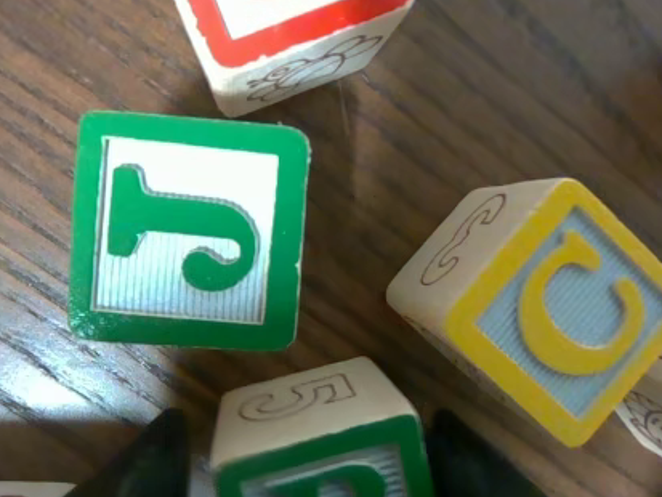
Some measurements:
How much distance separates the camera from the point at [217, 409]? In cm, please. -> 9.8 centimetres
Please tell me whether the point at [260, 218] or the point at [358, 180] is farther from the camera. -> The point at [358, 180]
Need depth of the point at [640, 76] from the camera. In cm, please. -> 10.8 centimetres
I'd like to know the distance between the point at [358, 180] and the point at [332, 396]. In cm, please. -> 4.1 centimetres
Along the viewing direction, how far away is the point at [332, 396]? In cm, please. -> 8.4 centimetres
What depth does the camera see the point at [0, 254] at? In cm, please. -> 9.1 centimetres
